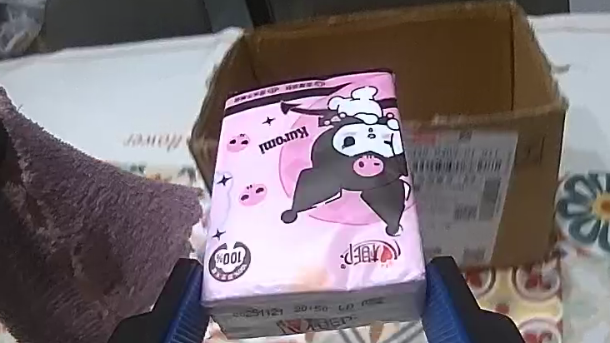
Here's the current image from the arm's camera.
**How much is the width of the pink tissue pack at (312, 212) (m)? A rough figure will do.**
0.05 m wide.

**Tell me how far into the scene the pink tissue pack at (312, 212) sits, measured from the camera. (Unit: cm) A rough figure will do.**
I'd estimate 11 cm.

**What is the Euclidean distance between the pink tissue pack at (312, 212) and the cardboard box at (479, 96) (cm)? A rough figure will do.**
Around 35 cm, point to point.

